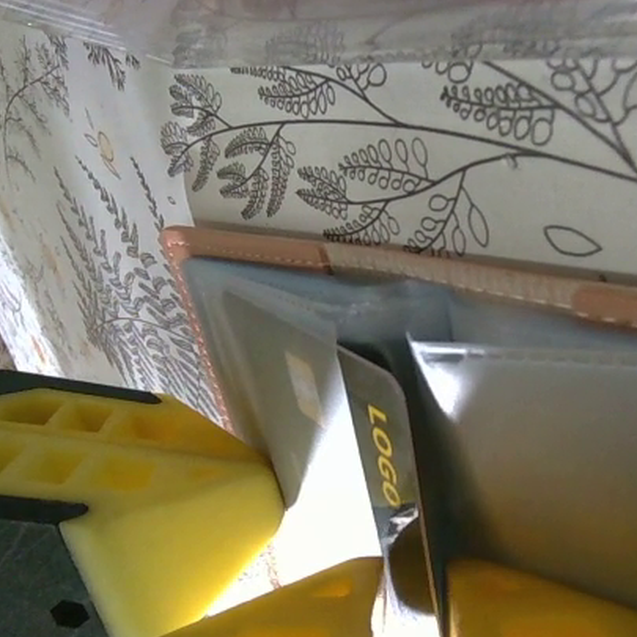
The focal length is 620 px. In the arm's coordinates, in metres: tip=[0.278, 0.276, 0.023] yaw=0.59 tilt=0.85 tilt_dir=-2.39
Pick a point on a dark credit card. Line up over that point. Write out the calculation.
Dark credit card: at (379, 461)
Spot straight below the gripper: (421, 577)
Gap right in the picture ≈ -0.009 m
Gap up in the picture ≈ 0.018 m
Picture right, in the arm's axes = (cos(yaw), sin(yaw)) = (cos(0.59), sin(0.59)) = (0.831, 0.556)
Picture up, in the arm's axes = (-sin(yaw), cos(yaw)) = (-0.556, 0.831)
Move = gap right × picture right + gap up × picture up = -0.009 × (0.831, 0.556) + 0.018 × (-0.556, 0.831) = (-0.017, 0.010) m
Target = tip + move = (0.278, 0.276) + (-0.017, 0.010) = (0.261, 0.286) m
Distance to move = √((-0.017)² + 0.010²) = 0.01972 m
Lined up to begin with (within 0.02 m)? 0.01972 < 0.02, so yes
